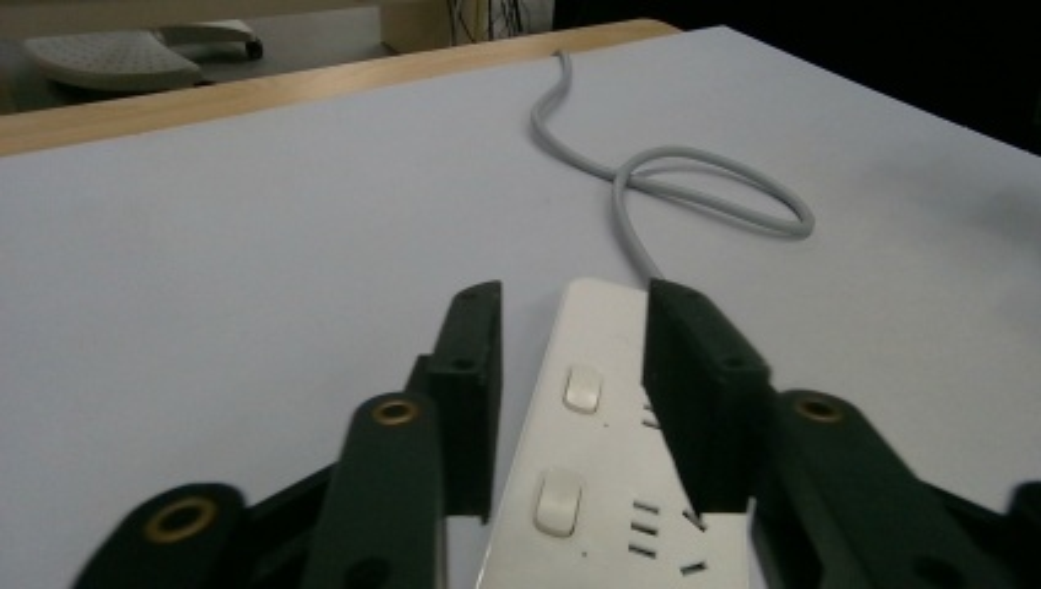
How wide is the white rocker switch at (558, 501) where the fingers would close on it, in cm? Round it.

Around 1 centimeter across.

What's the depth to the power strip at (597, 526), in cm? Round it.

I'd say 15 centimeters.

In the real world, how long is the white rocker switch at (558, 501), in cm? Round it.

Roughly 2 centimeters.

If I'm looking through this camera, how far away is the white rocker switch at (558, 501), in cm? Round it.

That's 15 centimeters.

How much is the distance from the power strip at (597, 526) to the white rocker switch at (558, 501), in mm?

My estimate is 13 millimeters.

